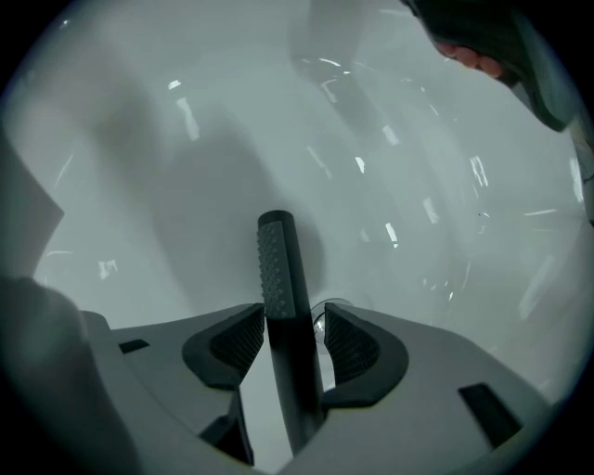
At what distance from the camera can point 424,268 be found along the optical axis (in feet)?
0.880
